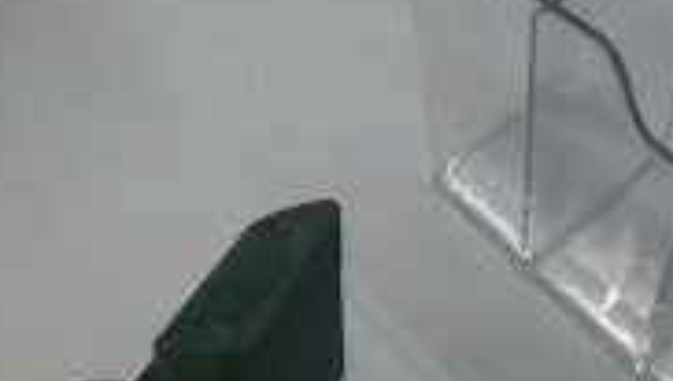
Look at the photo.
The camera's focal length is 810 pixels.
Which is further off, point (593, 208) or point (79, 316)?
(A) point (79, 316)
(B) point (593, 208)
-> A
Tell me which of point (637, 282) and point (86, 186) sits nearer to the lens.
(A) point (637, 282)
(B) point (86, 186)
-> A
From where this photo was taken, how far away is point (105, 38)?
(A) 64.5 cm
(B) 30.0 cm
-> B
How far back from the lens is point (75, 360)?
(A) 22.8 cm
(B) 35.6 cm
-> A
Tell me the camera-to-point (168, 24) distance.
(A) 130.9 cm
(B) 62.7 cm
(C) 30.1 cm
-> C
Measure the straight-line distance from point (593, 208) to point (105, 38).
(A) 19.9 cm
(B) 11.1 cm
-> A
